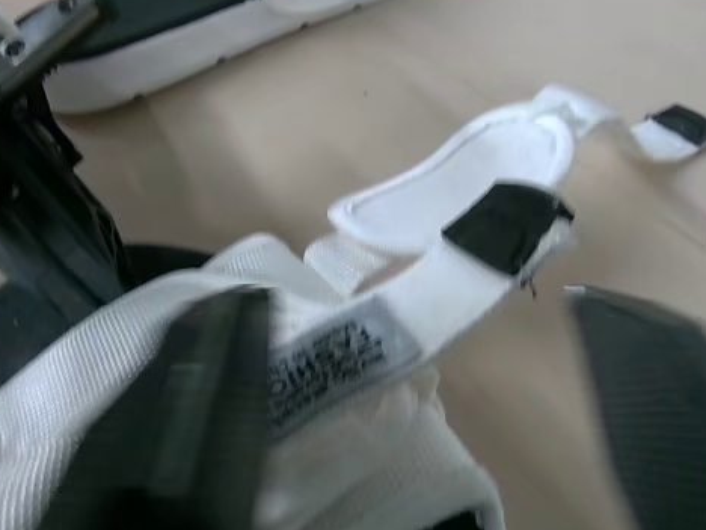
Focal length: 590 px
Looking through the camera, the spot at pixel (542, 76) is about 27.3 centimetres away.
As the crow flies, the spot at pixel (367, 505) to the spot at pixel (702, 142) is 21.6 centimetres.
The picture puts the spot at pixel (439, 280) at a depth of 10.2 centimetres.
